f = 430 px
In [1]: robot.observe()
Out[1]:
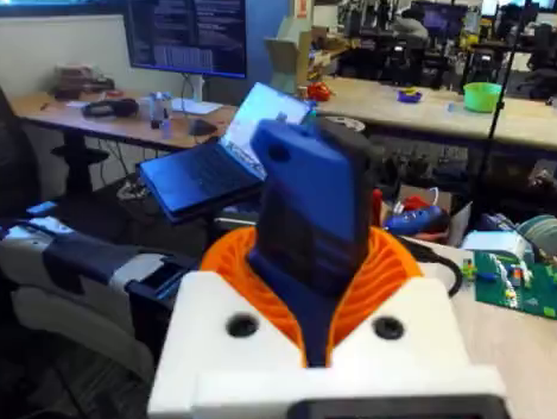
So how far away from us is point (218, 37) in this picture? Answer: 1.87 meters
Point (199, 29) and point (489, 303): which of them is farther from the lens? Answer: Point (199, 29)
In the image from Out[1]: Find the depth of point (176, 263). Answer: 0.42 meters
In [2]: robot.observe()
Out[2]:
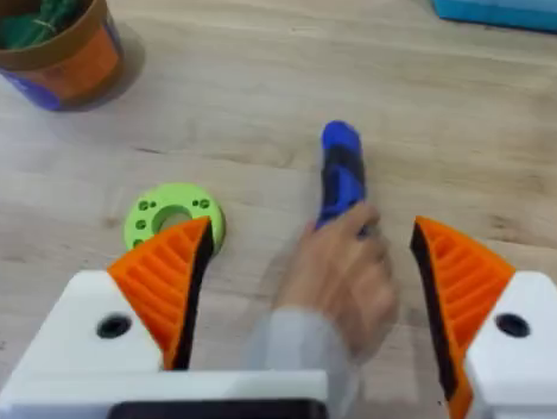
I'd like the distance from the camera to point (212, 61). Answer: 0.45 meters
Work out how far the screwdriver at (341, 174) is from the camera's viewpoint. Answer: 0.37 meters
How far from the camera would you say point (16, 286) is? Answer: 0.44 meters
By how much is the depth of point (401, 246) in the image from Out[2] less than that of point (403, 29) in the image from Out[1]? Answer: 3.95 meters
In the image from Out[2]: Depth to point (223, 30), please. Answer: 0.46 meters
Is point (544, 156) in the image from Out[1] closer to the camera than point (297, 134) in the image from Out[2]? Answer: No
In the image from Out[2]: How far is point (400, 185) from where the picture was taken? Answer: 0.45 meters
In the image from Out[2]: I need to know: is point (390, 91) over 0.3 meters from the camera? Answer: Yes
